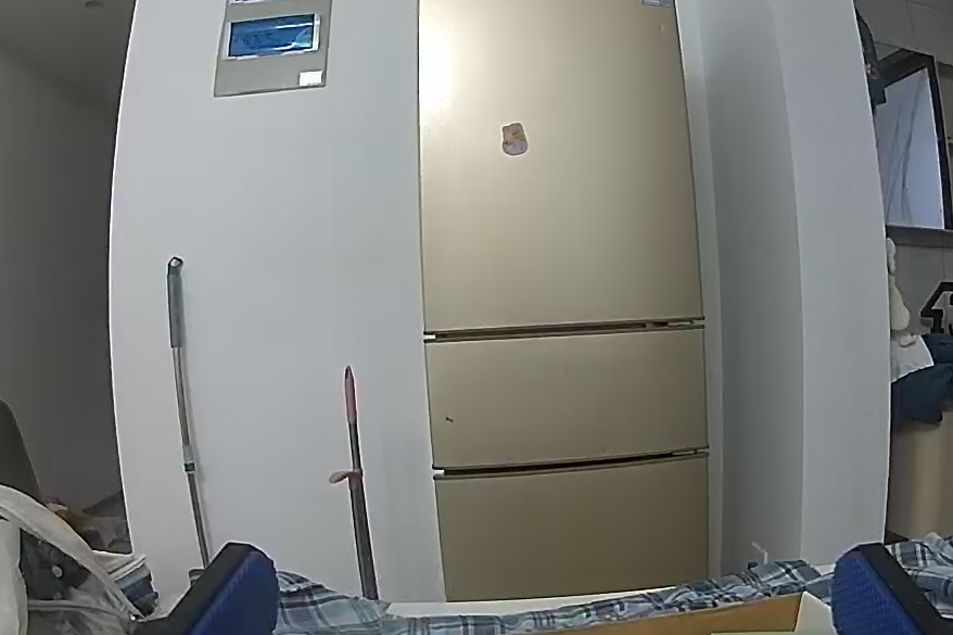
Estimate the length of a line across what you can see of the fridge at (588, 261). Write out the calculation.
True size ~ 51.1 cm
Edges: (422, 269), (698, 257)
Size in the image = sqrt((698 - 422)**2 + (269 - 257)**2) = 276 px
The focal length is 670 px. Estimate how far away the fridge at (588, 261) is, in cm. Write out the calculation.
Distance = focal length * true size / size in the image = 670 * 51.1 / 276 = 124.0 cm
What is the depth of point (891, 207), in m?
2.02
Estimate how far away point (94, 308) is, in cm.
313.7
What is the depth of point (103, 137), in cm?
316.2
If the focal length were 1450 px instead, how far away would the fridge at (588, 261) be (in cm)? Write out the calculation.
Distance = focal length * true size / size in the image = 1450 * 51.1 / 276 = 268.5 cm
